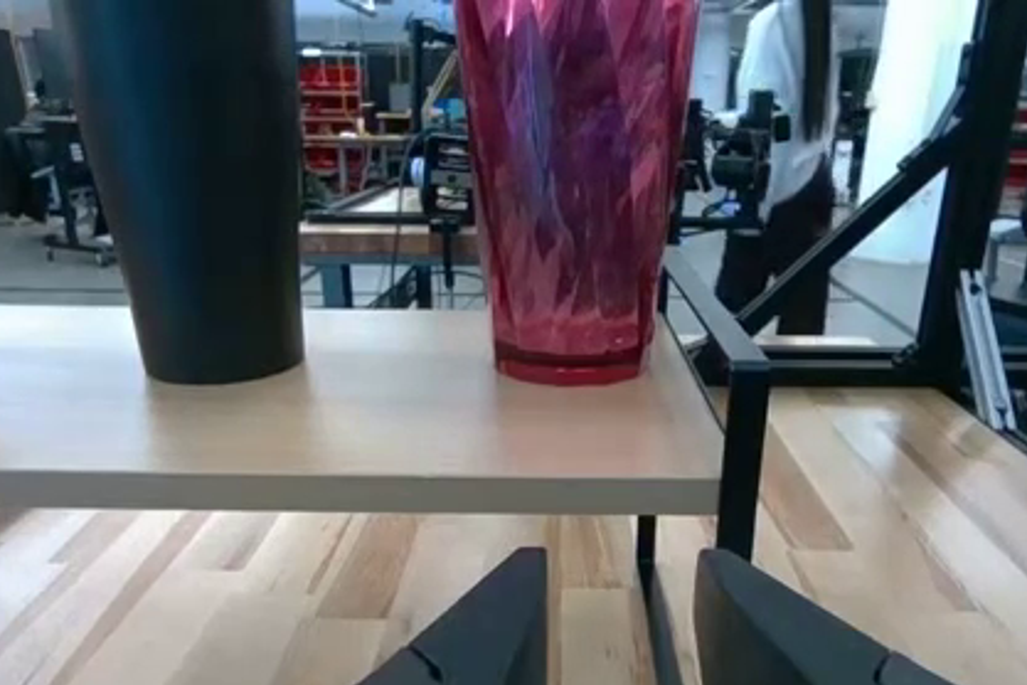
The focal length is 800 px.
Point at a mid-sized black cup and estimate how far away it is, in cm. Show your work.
Position in the image: (181, 62)
Opposite edges: (100, 194), (299, 184)
Size in the image = √((299 - 100)² + (194 - 184)²) = 199 px
Actual size ≈ 6.4 cm
Distance = focal length · actual size / size in the image = 800 · 6.4 / 199 = 25.7 cm
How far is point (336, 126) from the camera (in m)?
3.933
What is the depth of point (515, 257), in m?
0.282
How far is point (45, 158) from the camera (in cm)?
456.5
